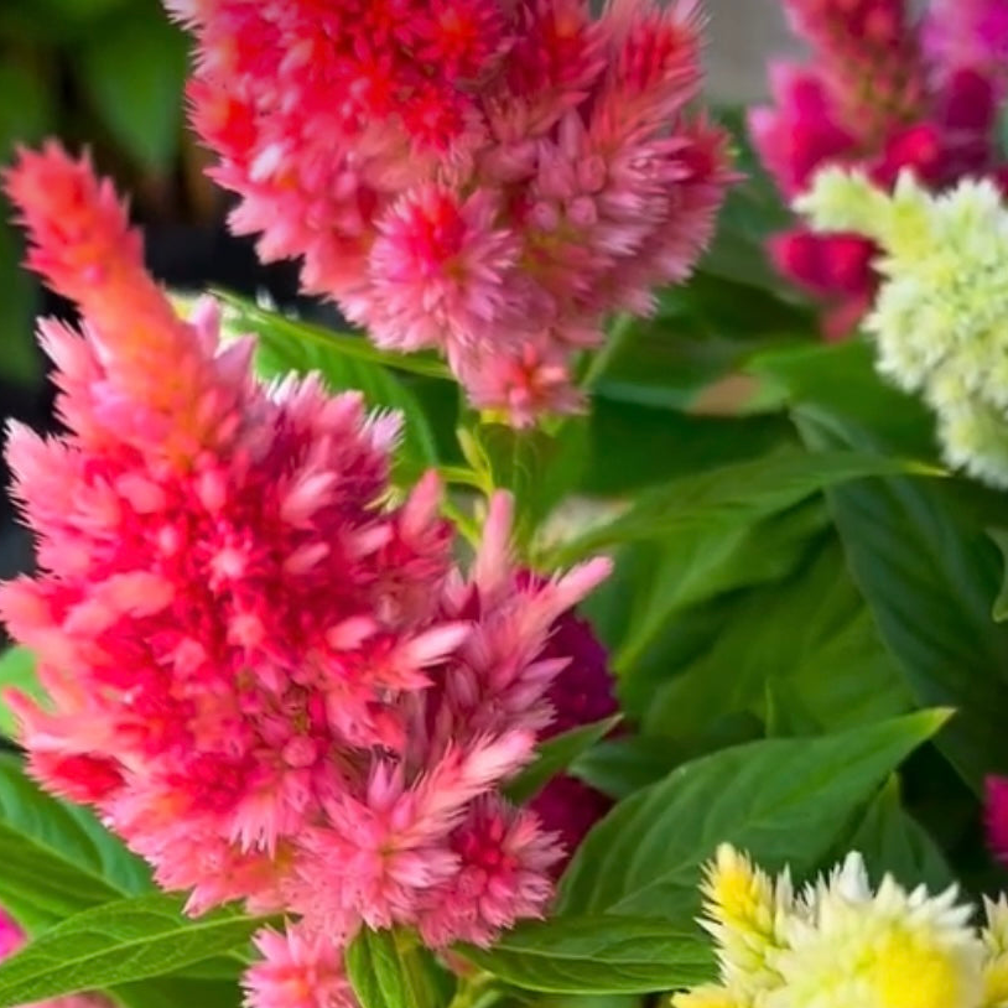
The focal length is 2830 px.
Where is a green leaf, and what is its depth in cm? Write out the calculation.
Location: (734, 812)
Endpoints: (504, 942), (944, 723)
Size in pixels = √((944 − 504)² + (942 − 723)²) = 491 px
True size ≈ 6.6 cm
Distance = focal length × true size / size in pixels = 2830 × 6.6 / 491 = 38.0 cm
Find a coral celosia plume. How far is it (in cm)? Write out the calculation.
Location: (265, 630)
Endpoints: (14, 170), (438, 941)
Size in pixels = √((438 − 14)² + (941 − 170)²) = 880 px
True size ≈ 9.5 cm
Distance = focal length × true size / size in pixels = 2830 × 9.5 / 880 = 30.6 cm
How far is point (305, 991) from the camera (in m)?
0.34
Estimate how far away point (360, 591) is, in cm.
30.5
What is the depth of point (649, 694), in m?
0.48
